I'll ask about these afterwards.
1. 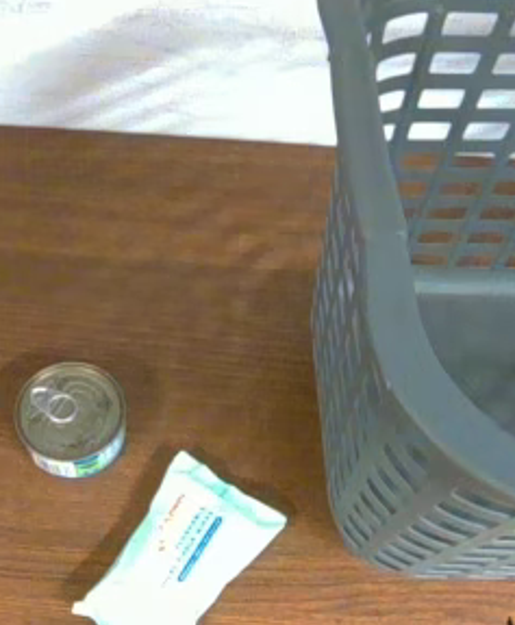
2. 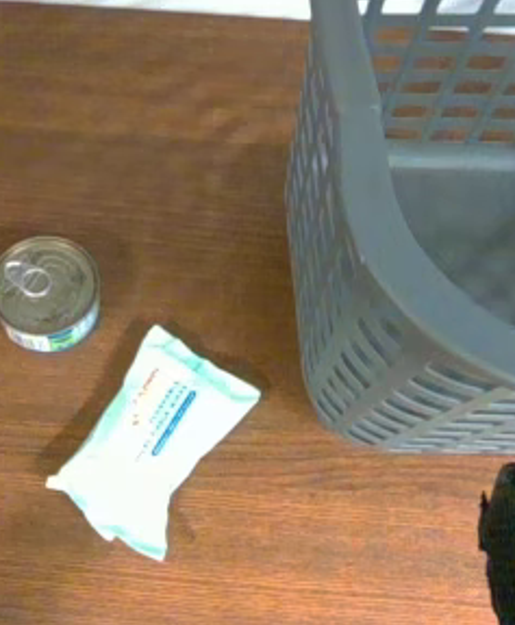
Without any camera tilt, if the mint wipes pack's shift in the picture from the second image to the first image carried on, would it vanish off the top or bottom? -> Bottom.
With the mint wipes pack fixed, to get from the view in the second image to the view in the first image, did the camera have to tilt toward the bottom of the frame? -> No.
